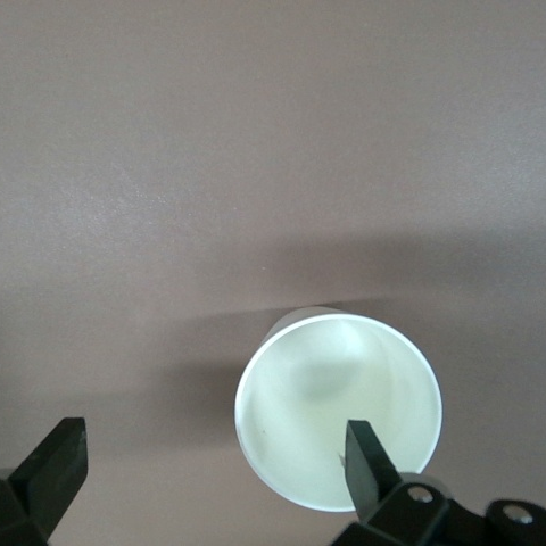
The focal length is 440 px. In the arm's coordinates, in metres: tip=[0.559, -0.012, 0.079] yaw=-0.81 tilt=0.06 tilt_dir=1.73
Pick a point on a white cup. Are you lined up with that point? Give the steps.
White cup: pixel (327, 366)
Going straight down, the gripper lands at: (232, 378)
Error right in the image ≈ 0.053 m
Error up in the image ≈ 0.006 m
Image right, in the arm's axes = (cos(yaw), sin(yaw)) = (cos(-0.81), sin(-0.81)) = (0.689, -0.724)
Image up, in the arm's axes = (-sin(yaw), cos(yaw)) = (0.724, 0.689)
Move = error right * image right + error up * image up = 0.053 * (0.689, -0.724) + 0.006 * (0.724, 0.689) = (0.041, -0.034) m
Target = tip + move = (0.559, -0.012) + (0.041, -0.034) = (0.600, -0.046) m
Length of the move = sqrt(0.041^2 + (-0.034)^2) = 0.053 m
Lined up (within 0.02 m)? 0.053 >= 0.02, so no
